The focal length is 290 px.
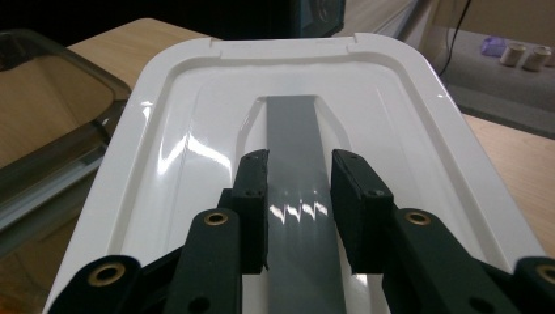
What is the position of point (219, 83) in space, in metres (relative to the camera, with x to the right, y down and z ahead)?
(-0.032, -0.042, 0.160)

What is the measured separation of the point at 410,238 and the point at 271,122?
74mm

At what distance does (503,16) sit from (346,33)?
105.0 centimetres

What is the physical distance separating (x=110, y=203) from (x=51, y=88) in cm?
30.3

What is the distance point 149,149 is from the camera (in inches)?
4.68

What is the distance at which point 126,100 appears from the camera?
0.179m

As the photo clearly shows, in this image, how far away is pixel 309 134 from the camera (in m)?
0.114

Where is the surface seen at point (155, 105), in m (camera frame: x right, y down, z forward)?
(-0.058, -0.025, 0.137)

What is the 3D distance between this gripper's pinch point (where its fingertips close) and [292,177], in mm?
15

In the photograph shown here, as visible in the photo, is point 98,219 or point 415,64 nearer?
point 98,219

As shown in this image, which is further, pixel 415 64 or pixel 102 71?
pixel 102 71

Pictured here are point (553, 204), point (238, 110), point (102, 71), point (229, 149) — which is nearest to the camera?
point (229, 149)

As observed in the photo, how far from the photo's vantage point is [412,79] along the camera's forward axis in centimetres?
14.9

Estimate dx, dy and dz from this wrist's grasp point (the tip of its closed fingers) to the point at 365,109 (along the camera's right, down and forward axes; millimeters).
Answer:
(35, -30, 27)

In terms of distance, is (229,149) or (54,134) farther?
(54,134)

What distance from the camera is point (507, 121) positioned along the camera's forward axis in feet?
4.185

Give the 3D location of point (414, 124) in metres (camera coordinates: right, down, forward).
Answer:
(0.064, -0.015, 0.132)

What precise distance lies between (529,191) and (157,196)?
1.070 feet

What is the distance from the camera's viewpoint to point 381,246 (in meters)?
0.073

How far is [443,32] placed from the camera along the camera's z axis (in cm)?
147.4

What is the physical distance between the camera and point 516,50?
1.544 metres

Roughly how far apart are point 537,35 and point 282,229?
145.2cm

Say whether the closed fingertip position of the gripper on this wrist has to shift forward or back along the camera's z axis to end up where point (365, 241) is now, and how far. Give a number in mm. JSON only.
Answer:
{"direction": "back", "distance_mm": 40}

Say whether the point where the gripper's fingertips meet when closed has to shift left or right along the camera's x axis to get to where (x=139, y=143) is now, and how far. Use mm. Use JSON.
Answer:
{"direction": "left", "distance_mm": 64}

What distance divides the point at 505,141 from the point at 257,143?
12.80 inches

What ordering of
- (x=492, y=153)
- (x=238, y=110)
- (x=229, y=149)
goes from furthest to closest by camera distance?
(x=492, y=153)
(x=238, y=110)
(x=229, y=149)

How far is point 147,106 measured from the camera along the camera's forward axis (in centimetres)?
13.6
